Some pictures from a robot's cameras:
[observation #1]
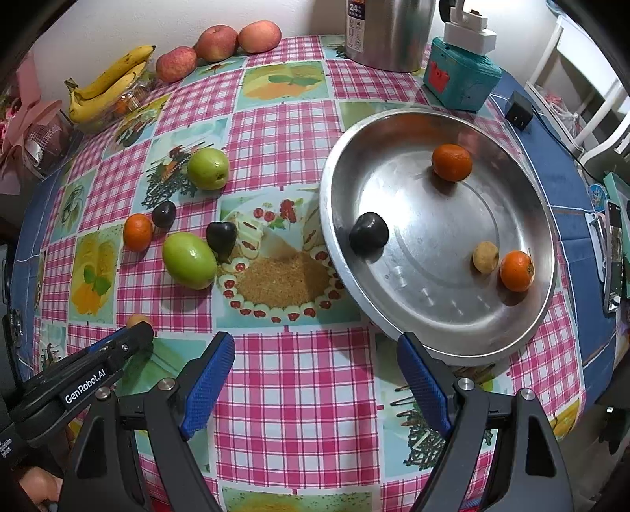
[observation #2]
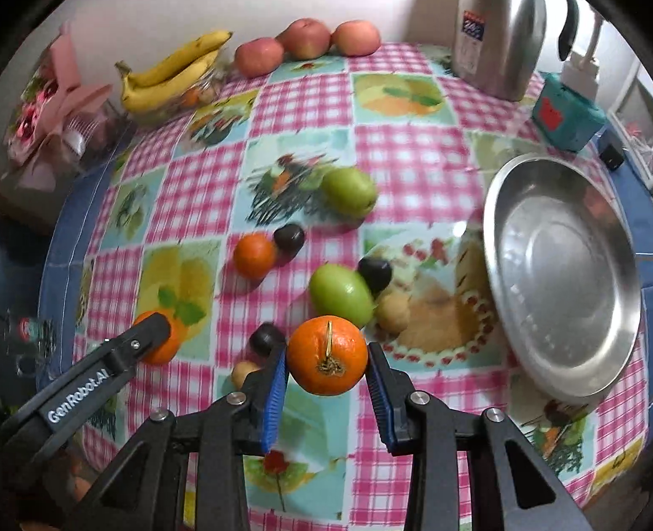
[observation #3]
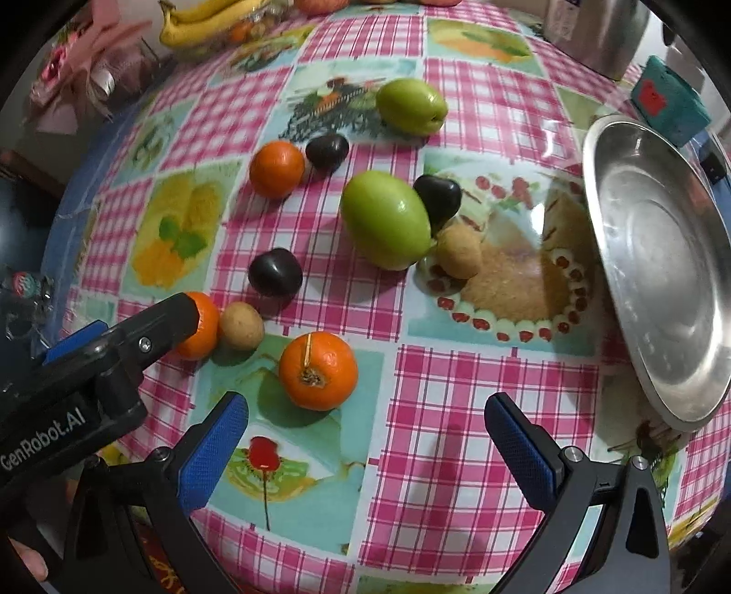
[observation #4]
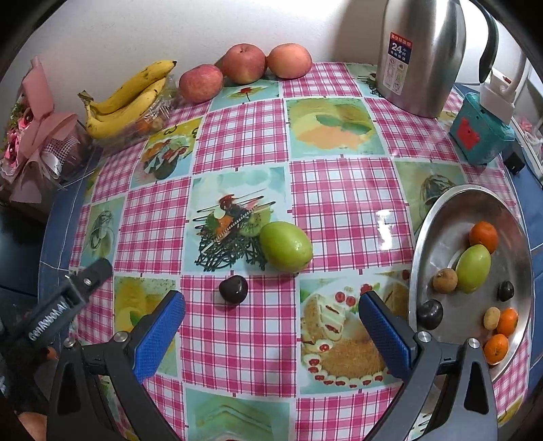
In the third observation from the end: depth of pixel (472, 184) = 21.4 cm
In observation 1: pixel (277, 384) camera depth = 16.5 cm
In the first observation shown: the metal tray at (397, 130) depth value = 19.6 cm
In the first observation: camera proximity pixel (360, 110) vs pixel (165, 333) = pixel (165, 333)
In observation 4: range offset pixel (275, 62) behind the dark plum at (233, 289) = 7.6 cm
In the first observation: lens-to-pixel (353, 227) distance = 18.4 cm
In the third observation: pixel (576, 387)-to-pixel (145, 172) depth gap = 8.4 cm
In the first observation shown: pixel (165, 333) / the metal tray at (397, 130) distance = 28.7 cm
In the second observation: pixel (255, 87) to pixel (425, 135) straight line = 26.3 cm
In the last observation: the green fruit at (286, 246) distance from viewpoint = 16.6 cm
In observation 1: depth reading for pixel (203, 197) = 21.1 cm
